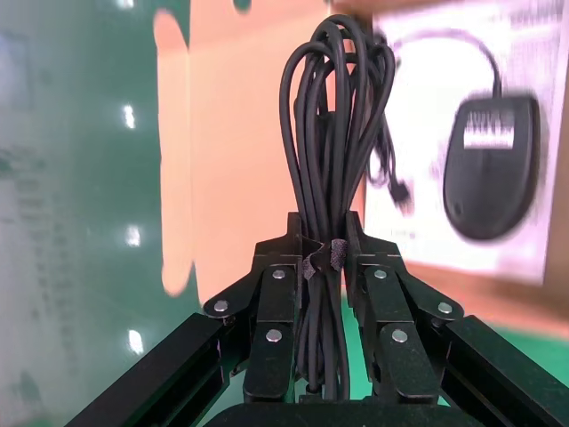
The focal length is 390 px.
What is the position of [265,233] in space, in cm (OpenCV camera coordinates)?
(-2.0, 2.1, 41.7)

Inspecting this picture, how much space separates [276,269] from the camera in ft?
0.414

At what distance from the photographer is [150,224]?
0.551 meters

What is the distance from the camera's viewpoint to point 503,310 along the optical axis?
276 millimetres

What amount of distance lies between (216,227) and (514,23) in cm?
34.9

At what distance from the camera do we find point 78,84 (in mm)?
640

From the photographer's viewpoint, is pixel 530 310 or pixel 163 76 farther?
pixel 163 76

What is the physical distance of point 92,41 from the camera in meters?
0.602

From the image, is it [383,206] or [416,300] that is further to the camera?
[383,206]

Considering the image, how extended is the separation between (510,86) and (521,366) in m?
0.235

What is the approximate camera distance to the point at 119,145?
58.3 cm

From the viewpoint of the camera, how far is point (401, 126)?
0.312 metres

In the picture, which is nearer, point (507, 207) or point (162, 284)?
point (507, 207)

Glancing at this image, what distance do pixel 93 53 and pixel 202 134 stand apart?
0.279 metres

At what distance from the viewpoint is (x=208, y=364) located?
0.318ft

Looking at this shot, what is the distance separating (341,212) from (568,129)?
187 mm

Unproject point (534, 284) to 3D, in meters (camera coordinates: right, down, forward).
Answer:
(0.176, 0.050, 0.261)
